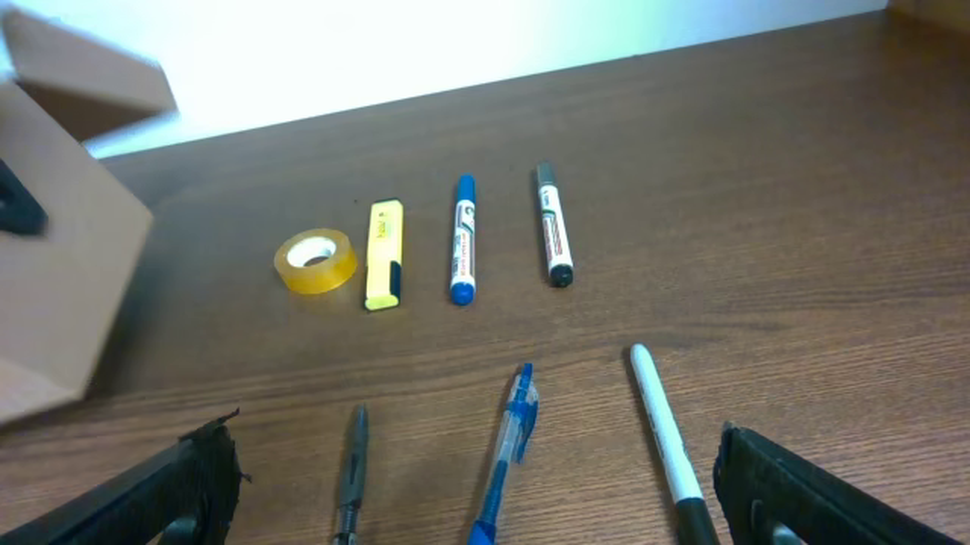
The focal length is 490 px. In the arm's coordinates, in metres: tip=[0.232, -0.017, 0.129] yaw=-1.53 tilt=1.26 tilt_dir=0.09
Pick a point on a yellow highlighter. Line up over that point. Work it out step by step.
Yellow highlighter: at (385, 236)
Going straight down, the gripper lands: below the image
Error right in the image ≈ -0.092 m
Error up in the image ≈ 0.242 m
Image right, in the arm's axes = (cos(yaw), sin(yaw)) = (cos(-1.53), sin(-1.53)) = (0.041, -0.999)
Image up, in the arm's axes = (-sin(yaw), cos(yaw)) = (0.999, 0.041)
Move = error right × image right + error up × image up = -0.092 × (0.041, -0.999) + 0.242 × (0.999, 0.041) = (0.238, 0.102) m
Goal = tip + move = (0.232, -0.017) + (0.238, 0.102) = (0.470, 0.085) m
Length of the move = √(0.238² + 0.102²) = 0.259 m
Lined up before the move (within 0.02 m)? 0.259 ≥ 0.02, so no
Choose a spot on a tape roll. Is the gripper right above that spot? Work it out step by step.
Tape roll: at (311, 277)
Going straight down, the gripper lands: below the image
Error right in the image ≈ -0.141 m
Error up in the image ≈ 0.205 m
Image right, in the arm's axes = (cos(yaw), sin(yaw)) = (cos(-1.53), sin(-1.53)) = (0.041, -0.999)
Image up, in the arm's axes = (-sin(yaw), cos(yaw)) = (0.999, 0.041)
Move = error right × image right + error up × image up = -0.141 × (0.041, -0.999) + 0.205 × (0.999, 0.041) = (0.199, 0.149) m
Goal = tip + move = (0.232, -0.017) + (0.199, 0.149) = (0.431, 0.132) m
Length of the move = √(0.199² + 0.149²) = 0.249 m
Lined up (within 0.02 m)? 0.249 ≥ 0.02, so no
